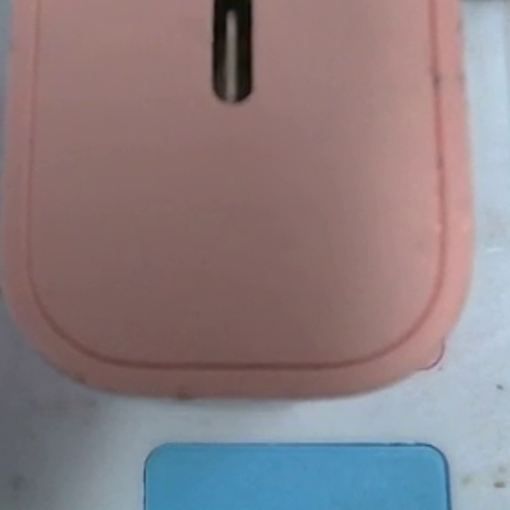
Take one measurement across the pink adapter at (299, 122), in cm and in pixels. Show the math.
Real size ≈ 3.6 cm
Endpoints: (8, 122), (466, 122)
Size in the image = 466 − 8 = 458 px
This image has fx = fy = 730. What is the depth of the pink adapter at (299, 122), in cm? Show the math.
Distance from the camera = focal length × real size / size in the image = 730 × 3.6 / 458 = 5.7 cm
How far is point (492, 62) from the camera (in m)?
0.090
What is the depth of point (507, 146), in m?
0.088
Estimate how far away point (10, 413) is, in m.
0.083
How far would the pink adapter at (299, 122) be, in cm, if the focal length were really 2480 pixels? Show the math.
Distance from the camera = focal length × real size / size in the image = 2480 × 3.6 / 458 = 19.5 cm
